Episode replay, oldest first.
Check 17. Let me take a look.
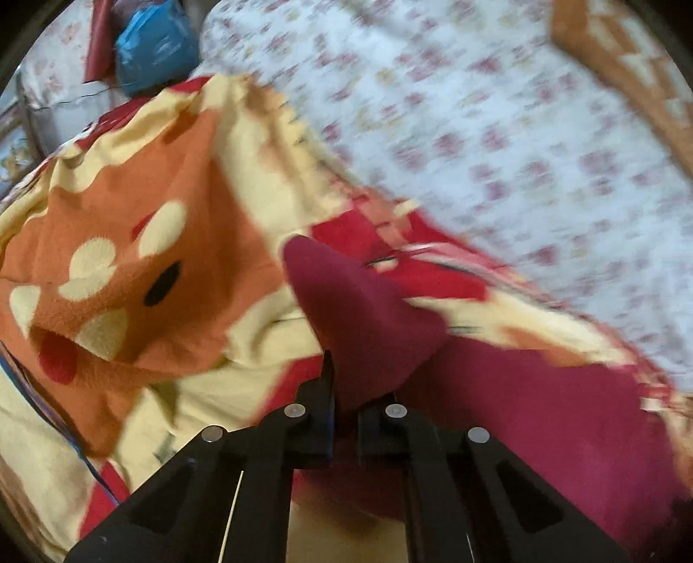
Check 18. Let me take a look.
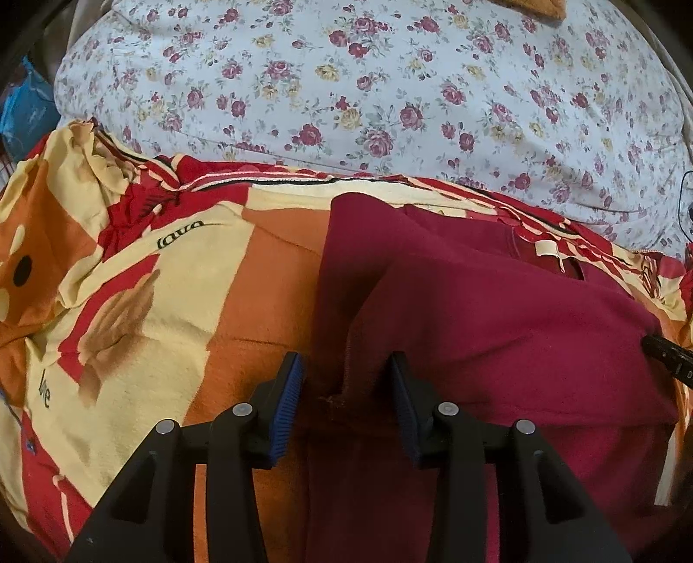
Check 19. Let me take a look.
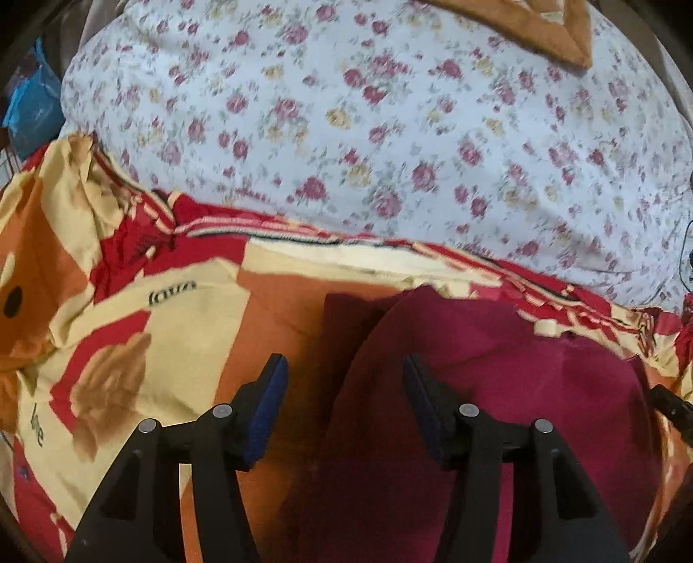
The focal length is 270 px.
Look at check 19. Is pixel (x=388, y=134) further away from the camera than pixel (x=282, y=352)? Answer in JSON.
{"value": true}

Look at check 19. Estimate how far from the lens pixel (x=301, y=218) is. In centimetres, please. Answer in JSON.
{"value_cm": 27.9}

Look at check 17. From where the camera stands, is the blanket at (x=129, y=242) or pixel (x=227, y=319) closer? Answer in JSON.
{"value": "blanket at (x=129, y=242)"}

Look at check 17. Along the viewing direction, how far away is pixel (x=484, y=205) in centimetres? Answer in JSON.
{"value_cm": 25.1}

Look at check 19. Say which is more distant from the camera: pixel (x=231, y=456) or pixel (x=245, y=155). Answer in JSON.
{"value": "pixel (x=245, y=155)"}

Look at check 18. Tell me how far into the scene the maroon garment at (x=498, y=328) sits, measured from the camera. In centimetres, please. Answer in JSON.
{"value_cm": 12.9}

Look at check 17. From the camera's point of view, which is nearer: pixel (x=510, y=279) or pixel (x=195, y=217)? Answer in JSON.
{"value": "pixel (x=195, y=217)"}

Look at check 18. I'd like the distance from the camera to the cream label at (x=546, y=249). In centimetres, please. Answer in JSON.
{"value_cm": 21.0}

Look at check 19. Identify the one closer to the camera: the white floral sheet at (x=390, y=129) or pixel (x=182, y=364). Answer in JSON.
{"value": "pixel (x=182, y=364)"}

